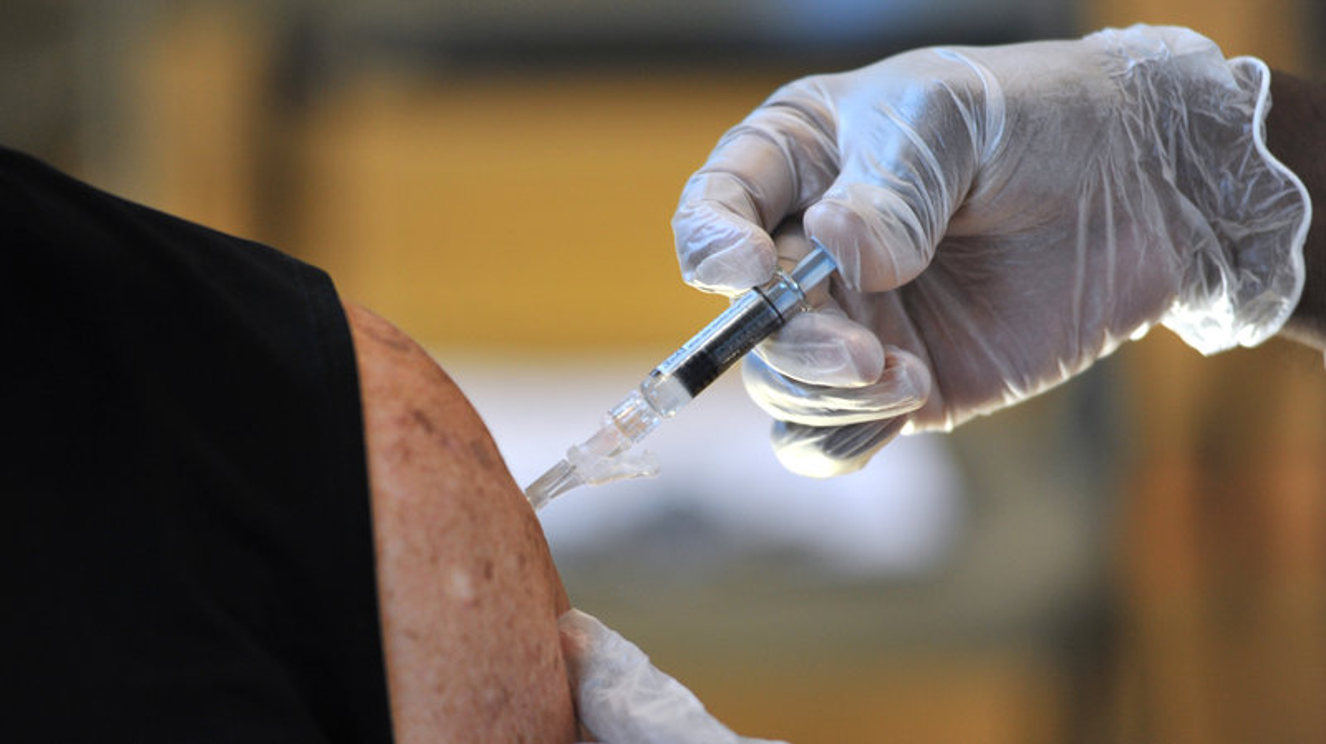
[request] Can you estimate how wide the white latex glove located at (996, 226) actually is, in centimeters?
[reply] It's about 10 centimeters across.
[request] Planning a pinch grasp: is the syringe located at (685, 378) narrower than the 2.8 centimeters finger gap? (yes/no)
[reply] Yes.
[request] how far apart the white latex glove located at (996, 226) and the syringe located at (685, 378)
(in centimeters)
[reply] approx 11 centimeters
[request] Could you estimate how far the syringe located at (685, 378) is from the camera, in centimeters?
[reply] I'd estimate 43 centimeters.
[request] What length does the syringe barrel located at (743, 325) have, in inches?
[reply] around 2 inches
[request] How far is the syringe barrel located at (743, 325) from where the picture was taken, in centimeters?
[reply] Approximately 43 centimeters.
